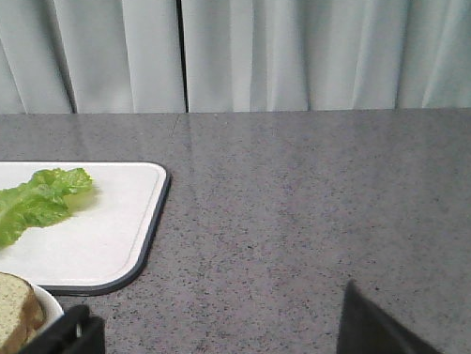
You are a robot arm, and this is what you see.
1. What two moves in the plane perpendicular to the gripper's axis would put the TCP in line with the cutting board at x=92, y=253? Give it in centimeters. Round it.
It's 12 cm to the left and 14 cm down in the gripper's frame.
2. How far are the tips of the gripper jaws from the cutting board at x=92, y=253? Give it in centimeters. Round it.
Distance is 37 cm.
